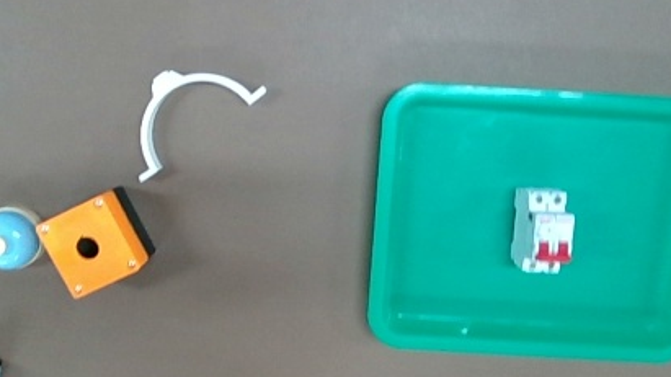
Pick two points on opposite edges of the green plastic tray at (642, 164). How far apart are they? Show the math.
Physical size ≈ 25.9 cm
Edges: (542, 354), (558, 91)
Size in pixels = sqrt((558 - 542)^2 + (354 - 91)^2) = 263 px
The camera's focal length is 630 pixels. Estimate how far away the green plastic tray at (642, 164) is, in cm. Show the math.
Depth = focal length * physical size / size in pixels = 630 * 25.9 / 263 = 62.0 cm
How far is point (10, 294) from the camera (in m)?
0.664
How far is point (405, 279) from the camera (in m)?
0.651
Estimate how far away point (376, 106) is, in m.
0.616
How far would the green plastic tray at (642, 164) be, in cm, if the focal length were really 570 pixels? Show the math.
Depth = focal length * physical size / size in pixels = 570 * 25.9 / 263 = 56.1 cm
